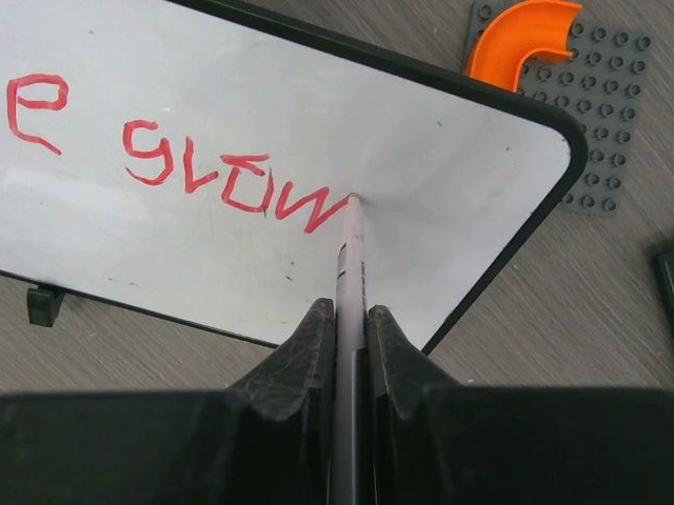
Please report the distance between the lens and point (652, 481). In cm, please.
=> ~2.9 cm
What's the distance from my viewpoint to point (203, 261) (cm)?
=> ~23.8 cm
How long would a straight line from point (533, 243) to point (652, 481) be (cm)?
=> ~32.2 cm
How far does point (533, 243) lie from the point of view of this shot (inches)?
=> ~12.8 in
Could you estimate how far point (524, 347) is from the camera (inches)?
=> ~13.1 in
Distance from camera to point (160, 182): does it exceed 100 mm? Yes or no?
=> Yes
